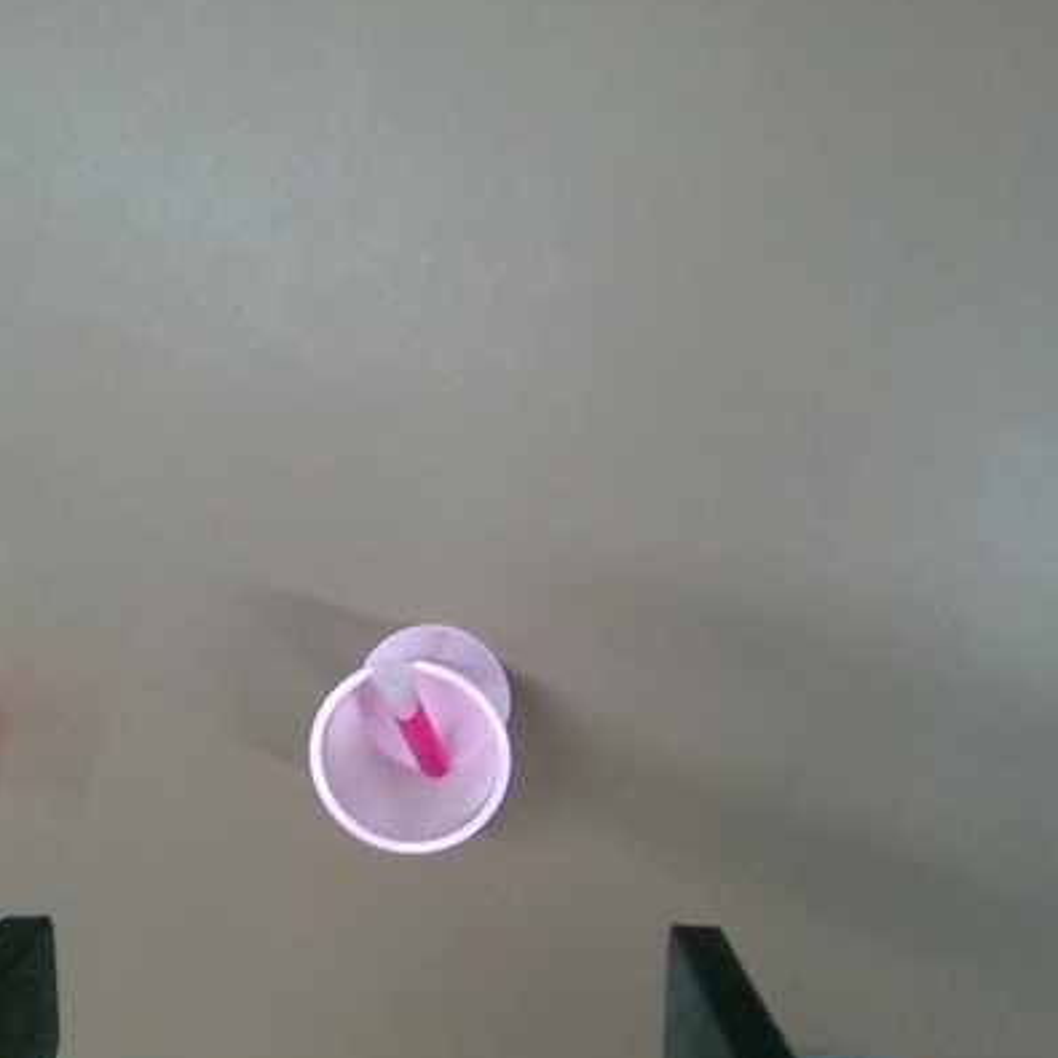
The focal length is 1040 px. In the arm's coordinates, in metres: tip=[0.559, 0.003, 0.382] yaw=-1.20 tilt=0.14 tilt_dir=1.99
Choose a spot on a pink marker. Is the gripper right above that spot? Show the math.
Pink marker: pixel (395, 678)
Spot straight below the gripper: (510, 642)
Offset right in the image ≈ -0.043 m
Offset up in the image ≈ 0.000 m
Image right, in the arm's axes = (cos(yaw), sin(yaw)) = (cos(-1.20), sin(-1.20)) = (0.362, -0.932)
Image up, in the arm's axes = (-sin(yaw), cos(yaw)) = (0.932, 0.362)
Move = offset right * image right + offset up * image up = -0.043 * (0.362, -0.932) + 0.000 * (0.932, 0.362) = (-0.016, 0.040) m
Goal = tip + move = (0.559, 0.003) + (-0.016, 0.040) = (0.543, 0.043) m
Distance to move = sqrt((-0.016)^2 + 0.040^2) = 0.043 m
Lined up (within 0.02 m)? 0.043 >= 0.02, so no
